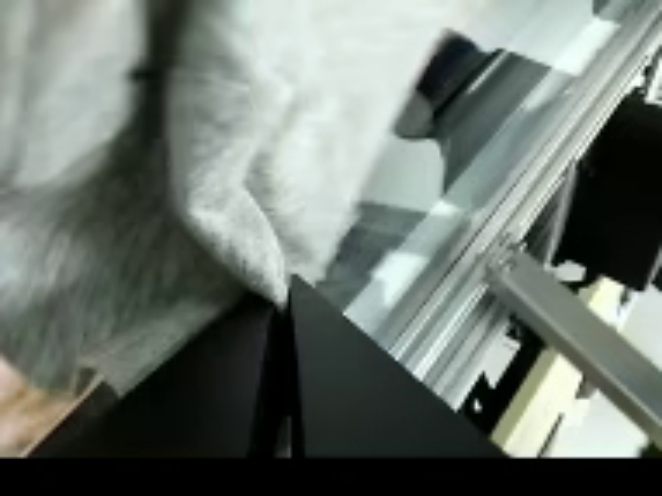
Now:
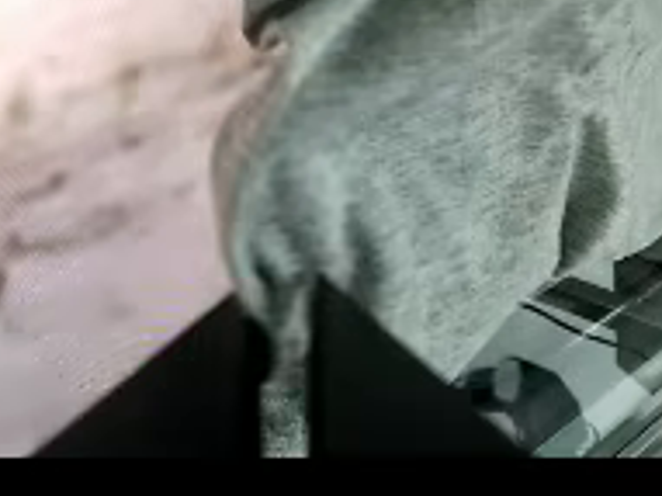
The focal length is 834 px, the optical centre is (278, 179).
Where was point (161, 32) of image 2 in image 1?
out of view
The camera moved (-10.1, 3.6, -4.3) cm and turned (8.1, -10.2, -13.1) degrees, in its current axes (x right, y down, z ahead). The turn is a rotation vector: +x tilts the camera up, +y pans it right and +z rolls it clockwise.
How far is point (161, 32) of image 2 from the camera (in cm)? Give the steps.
Match in image 1: out of view, so can't triangulate
Depth by eye ≈ 13.7 cm
